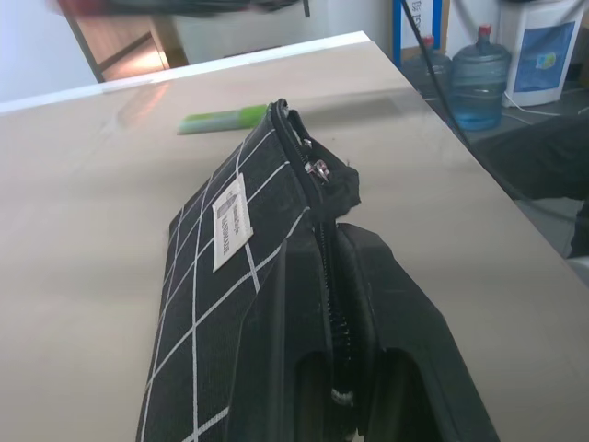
The distance from the camera to the lime-green highlighter at column 222, row 119 comes out to 420 mm.
Of the pair point column 349, row 363 and the white label at column 231, row 222, the one farther out is the white label at column 231, row 222.
Point column 352, row 227 sits 93 mm from the camera.
In camera coordinates, point column 403, row 173 has a depth of 278 mm.
From the look of it, point column 117, row 319 is 218 mm from the camera.
Of point column 450, row 149 and point column 213, row 259, the one in front from the camera's view is point column 213, row 259.
Point column 151, row 424 sits 141 mm from the camera.
